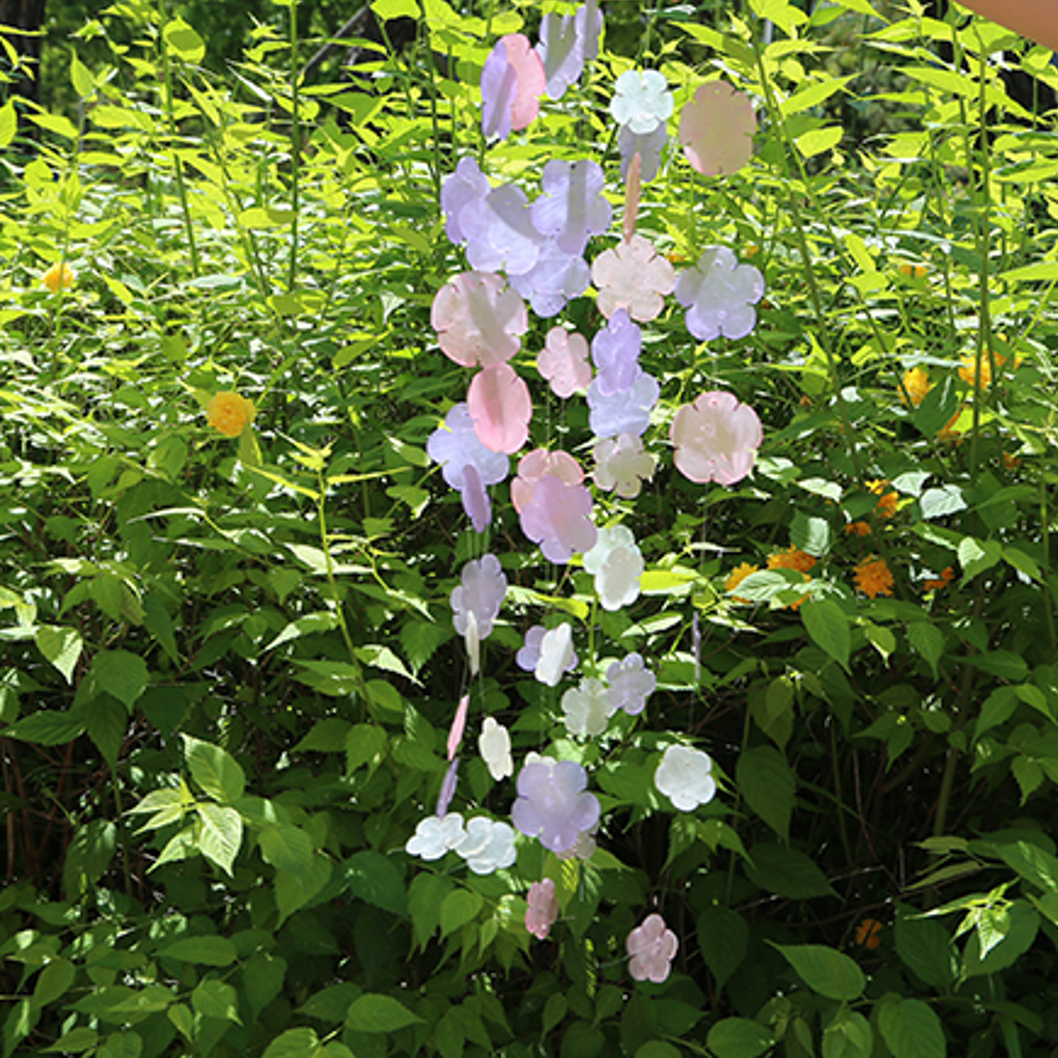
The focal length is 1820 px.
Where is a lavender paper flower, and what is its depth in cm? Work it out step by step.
Position in the image: (570, 205)
Opposite edges: (567, 254), (572, 164)
Apparent size = √((572 − 567)² + (254 − 164)²) = 90 px
Actual size ≈ 4.5 cm
Distance from the camera = focal length × actual size / apparent size = 1820 × 4.5 / 90 = 91.0 cm
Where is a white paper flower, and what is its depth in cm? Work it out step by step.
Position in the image: (616, 567)
Opposite edges: (614, 526), (618, 609)
Apparent size = √((618 − 614)² + (609 − 526)²) = 83 px
Actual size ≈ 4.4 cm
Distance from the camera = focal length × actual size / apparent size = 1820 × 4.4 / 83 = 96.5 cm
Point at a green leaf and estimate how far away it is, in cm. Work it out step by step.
Position in the image: (825, 971)
Opposite edges: (774, 944), (862, 991)
Apparent size = √((862 − 774)² + (991 − 944)²) = 100 px
Actual size ≈ 6.3 cm
Distance from the camera = focal length × actual size / apparent size = 1820 × 6.3 / 100 = 114.7 cm
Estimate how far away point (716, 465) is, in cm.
96.9
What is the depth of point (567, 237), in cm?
89.8
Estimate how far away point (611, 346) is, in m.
0.929
